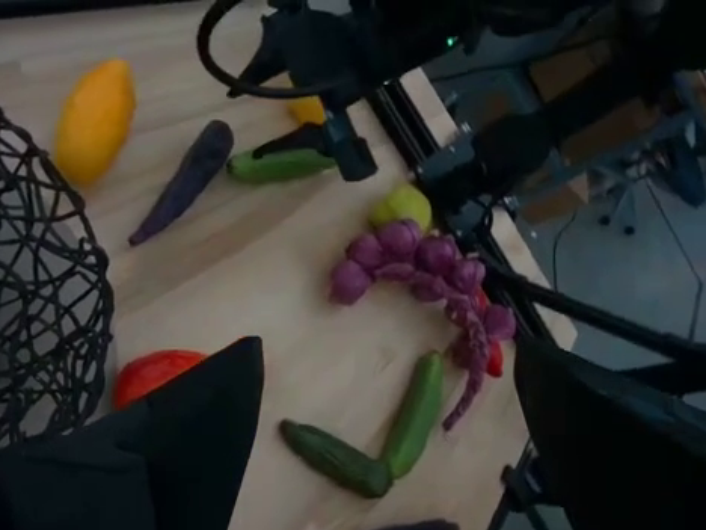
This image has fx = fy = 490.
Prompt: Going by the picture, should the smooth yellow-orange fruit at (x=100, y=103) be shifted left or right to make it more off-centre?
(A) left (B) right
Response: A

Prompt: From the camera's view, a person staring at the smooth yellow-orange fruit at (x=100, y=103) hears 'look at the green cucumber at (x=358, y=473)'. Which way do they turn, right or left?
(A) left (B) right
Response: B

